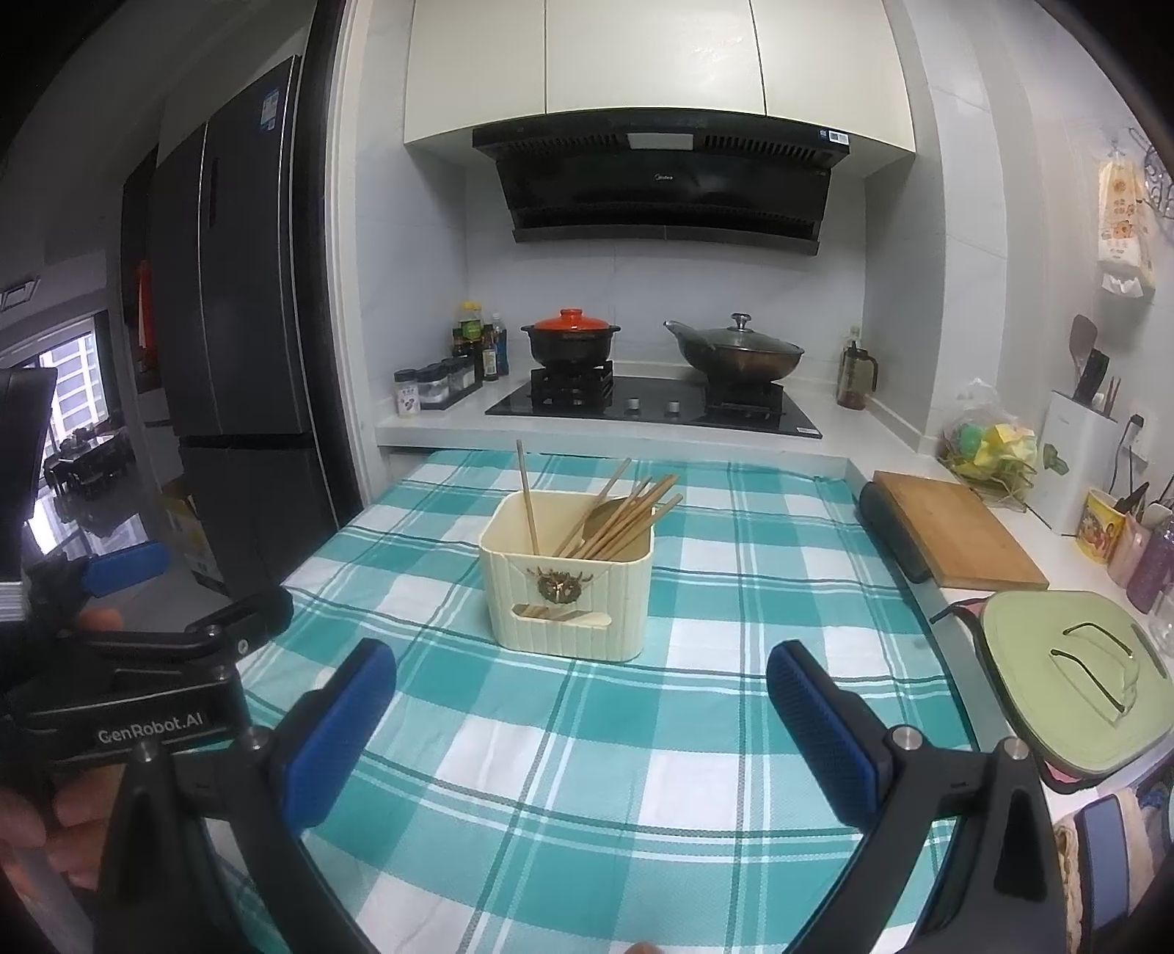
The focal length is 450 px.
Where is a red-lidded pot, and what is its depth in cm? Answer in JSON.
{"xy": [569, 339], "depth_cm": 102.4}
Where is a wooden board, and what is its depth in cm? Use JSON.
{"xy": [939, 505], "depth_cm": 54.0}
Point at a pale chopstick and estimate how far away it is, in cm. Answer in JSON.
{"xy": [596, 505], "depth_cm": 48.8}
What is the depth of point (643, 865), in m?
0.248
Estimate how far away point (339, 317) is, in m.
0.792
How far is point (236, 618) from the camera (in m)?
0.116
